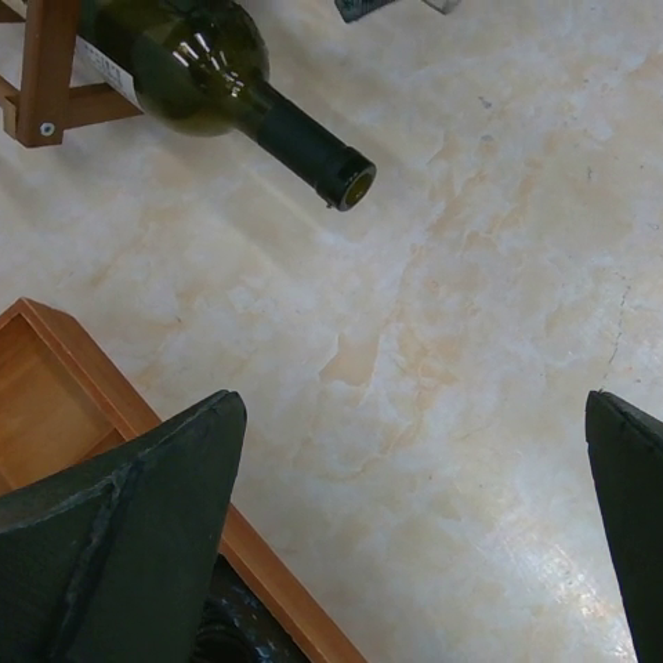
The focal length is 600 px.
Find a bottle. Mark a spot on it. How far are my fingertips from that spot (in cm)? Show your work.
Where the fingertips would meet: at (411, 409), depth ≈ 14.9 cm
Bottle: at (176, 51), depth ≈ 28.6 cm
Ahead = object depth - fingertip depth = 28.6 - 14.9 = 13.7 cm
Right of the fingertips ≈ -11.4 cm
Down from the fingertips ≈ -15.5 cm
Distance = sqrt(ahead^2 + right^2 + down^2) = sqrt(13.7^2 + (-11.4)^2 + (-15.5)^2) = 23.6 cm
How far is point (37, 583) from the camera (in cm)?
6.7
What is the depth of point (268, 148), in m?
0.295
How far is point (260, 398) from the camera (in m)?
0.355
